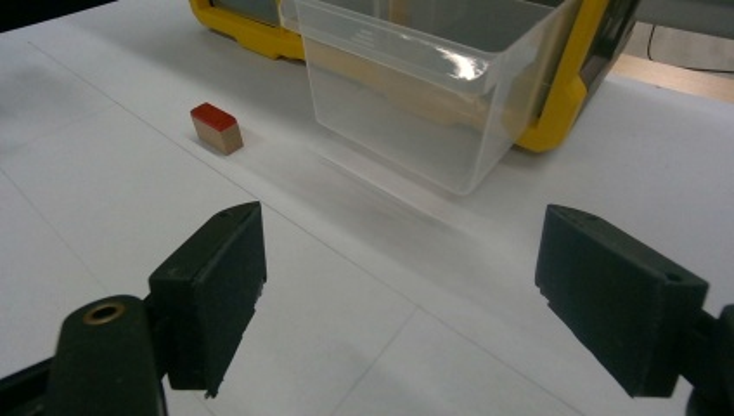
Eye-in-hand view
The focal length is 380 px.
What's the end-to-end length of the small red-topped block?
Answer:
about 4.1 centimetres
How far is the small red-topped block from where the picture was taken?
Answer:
about 25.2 centimetres
